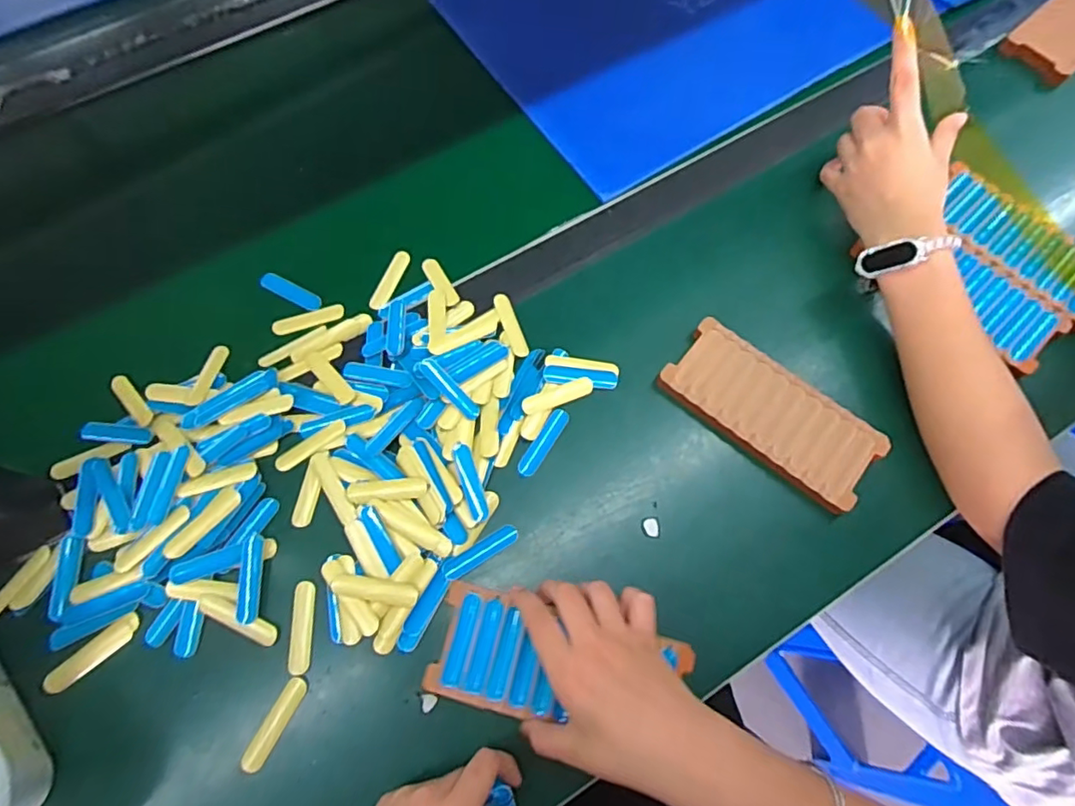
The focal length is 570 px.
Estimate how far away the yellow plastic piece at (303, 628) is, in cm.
41.3
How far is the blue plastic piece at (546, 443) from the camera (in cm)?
46.4
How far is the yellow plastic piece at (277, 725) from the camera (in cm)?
40.0
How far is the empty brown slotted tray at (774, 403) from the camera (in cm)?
46.4
